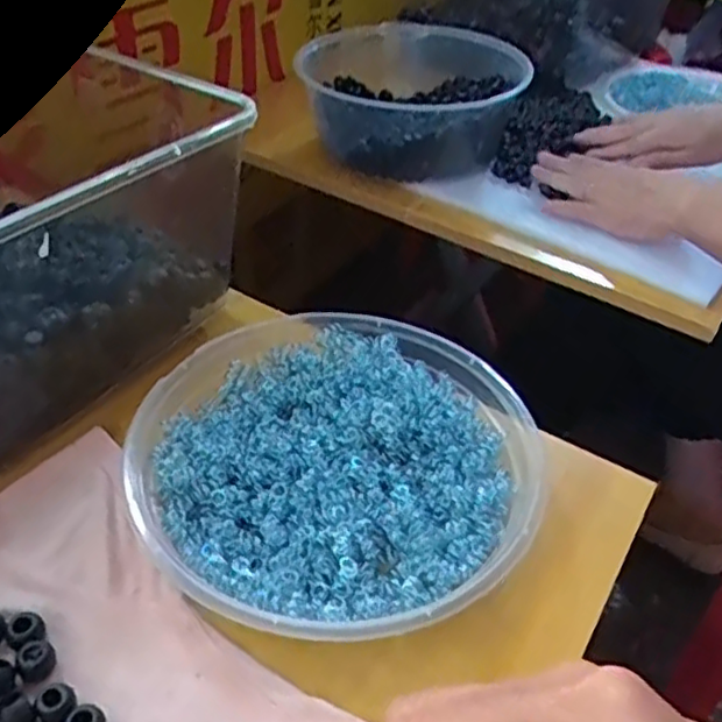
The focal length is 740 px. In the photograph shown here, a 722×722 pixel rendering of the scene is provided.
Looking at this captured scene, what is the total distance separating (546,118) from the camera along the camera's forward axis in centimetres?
83.4

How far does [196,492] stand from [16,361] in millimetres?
112

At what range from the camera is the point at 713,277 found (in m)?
0.614

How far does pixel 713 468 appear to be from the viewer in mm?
928

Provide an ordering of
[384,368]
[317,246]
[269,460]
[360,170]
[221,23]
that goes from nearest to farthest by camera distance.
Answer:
[269,460], [384,368], [360,170], [221,23], [317,246]

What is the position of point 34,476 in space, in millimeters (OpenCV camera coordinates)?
(-171, 61, 387)

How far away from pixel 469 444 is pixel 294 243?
1023 mm

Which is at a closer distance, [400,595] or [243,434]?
[400,595]

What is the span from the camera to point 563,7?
0.854 metres

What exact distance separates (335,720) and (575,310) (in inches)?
19.26

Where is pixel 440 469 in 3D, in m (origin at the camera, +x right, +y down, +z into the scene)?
(0.042, 0.057, 0.387)

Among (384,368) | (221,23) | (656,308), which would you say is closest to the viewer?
(384,368)

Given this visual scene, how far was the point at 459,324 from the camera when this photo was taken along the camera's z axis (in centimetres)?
103.5

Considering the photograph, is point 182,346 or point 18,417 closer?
point 18,417

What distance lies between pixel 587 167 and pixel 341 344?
38.5cm

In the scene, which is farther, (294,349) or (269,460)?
(294,349)

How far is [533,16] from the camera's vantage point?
2.947 feet

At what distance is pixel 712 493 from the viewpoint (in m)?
0.941

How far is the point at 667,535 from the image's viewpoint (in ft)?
3.180

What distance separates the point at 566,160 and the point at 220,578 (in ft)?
1.792

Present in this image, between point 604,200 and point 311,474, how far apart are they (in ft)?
1.425

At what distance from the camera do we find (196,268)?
459 mm

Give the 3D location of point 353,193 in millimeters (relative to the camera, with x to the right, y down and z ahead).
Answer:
(-8, -167, 739)
